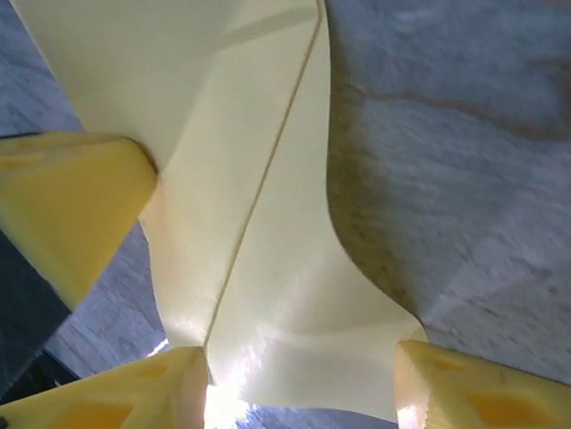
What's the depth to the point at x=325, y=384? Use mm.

116 mm

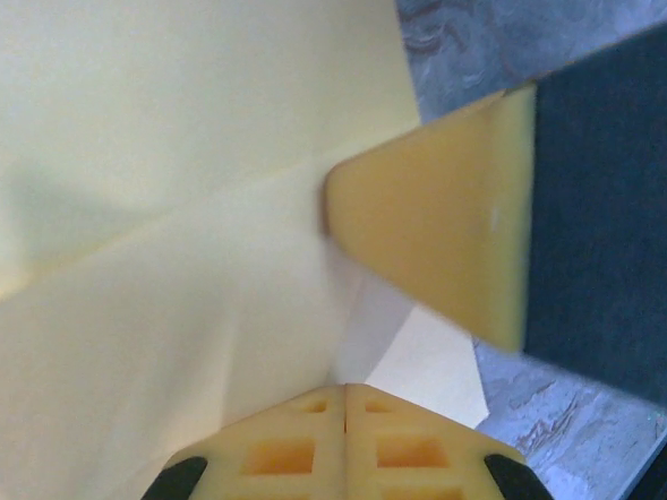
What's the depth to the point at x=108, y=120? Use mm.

61 mm

